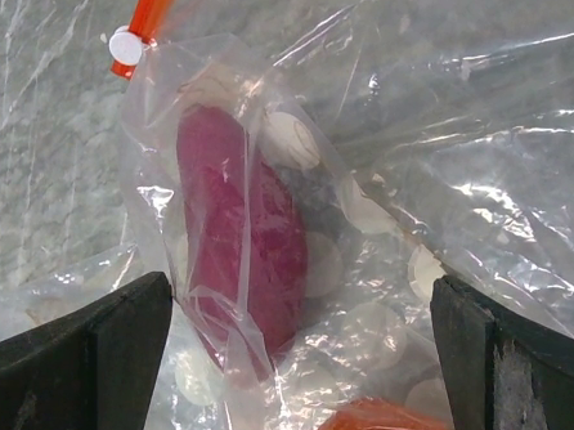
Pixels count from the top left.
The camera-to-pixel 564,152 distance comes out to eighteen centimetres.
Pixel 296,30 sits twenty-two centimetres from the camera.
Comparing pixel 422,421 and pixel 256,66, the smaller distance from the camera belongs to pixel 422,421.
